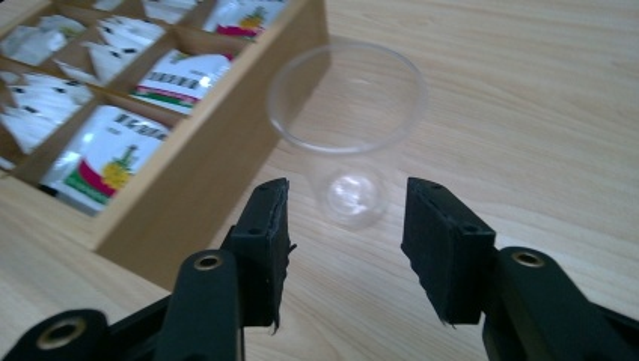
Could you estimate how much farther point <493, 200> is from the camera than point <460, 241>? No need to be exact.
Around 6 in.
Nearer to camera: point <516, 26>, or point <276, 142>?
Point <276, 142>.
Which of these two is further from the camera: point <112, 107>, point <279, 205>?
Point <112, 107>.
